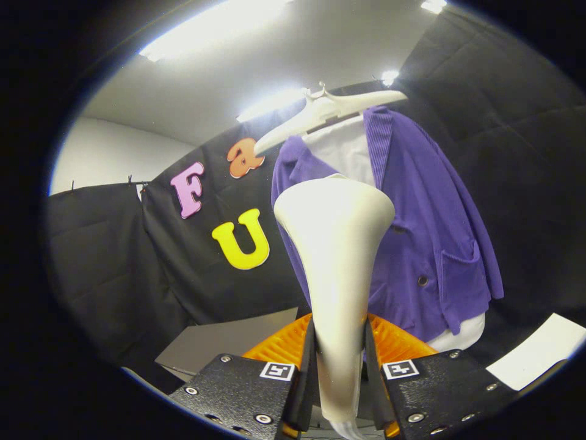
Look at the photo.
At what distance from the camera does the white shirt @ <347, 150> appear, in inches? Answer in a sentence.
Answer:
In camera coordinates, the white shirt @ <347, 150> has a depth of 13.7 inches.
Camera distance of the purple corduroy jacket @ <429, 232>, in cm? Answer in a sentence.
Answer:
The purple corduroy jacket @ <429, 232> appears at a camera distance of 28.0 centimeters.
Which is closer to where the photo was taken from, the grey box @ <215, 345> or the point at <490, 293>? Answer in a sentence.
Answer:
Comparing the grey box @ <215, 345> with the point at <490, 293>, the nearer to the camera is the point at <490, 293>.
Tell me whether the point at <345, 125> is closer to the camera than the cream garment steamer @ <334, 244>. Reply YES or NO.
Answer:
NO.
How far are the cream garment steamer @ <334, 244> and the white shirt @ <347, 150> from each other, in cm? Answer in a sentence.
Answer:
The Euclidean distance from the cream garment steamer @ <334, 244> to the white shirt @ <347, 150> measures 29.1 centimeters.
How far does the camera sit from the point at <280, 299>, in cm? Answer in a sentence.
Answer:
From where the picture was taken, the point at <280, 299> is about 97.9 centimeters away.
